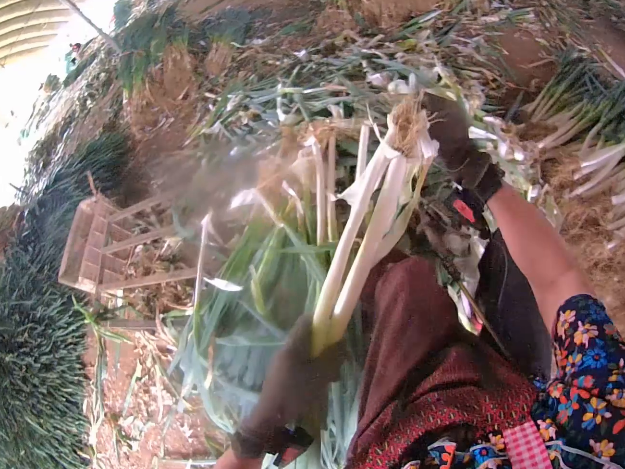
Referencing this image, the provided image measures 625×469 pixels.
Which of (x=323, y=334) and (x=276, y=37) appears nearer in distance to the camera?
(x=323, y=334)

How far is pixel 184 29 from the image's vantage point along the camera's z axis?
1.69 metres

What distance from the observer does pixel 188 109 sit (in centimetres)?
173.8

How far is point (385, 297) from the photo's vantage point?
1.780 ft

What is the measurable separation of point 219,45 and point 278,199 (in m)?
1.67

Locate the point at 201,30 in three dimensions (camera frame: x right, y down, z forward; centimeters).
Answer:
(-83.8, -154.5, 173.2)

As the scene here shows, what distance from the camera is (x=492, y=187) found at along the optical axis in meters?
0.33

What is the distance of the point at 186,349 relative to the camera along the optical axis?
744 millimetres

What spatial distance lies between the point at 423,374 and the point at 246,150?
1074 mm

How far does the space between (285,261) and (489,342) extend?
491mm

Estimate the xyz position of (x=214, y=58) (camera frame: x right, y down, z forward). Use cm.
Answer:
(-67.2, -120.9, 169.6)

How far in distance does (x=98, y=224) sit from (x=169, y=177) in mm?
486

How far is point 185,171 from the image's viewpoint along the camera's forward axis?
4.676ft

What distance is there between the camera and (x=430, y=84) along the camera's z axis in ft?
2.74

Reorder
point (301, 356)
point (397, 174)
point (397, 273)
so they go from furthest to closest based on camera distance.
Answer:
point (397, 273) > point (397, 174) > point (301, 356)

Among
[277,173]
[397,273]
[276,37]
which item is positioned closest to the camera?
[397,273]

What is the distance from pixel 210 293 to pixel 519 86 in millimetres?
1561

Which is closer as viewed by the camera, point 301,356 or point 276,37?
point 301,356

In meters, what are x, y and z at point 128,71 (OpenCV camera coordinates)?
(-1.392, -1.211, 1.648)

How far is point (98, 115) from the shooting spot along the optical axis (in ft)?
8.29

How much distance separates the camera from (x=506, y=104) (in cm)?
100.0

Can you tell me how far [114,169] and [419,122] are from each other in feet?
6.68
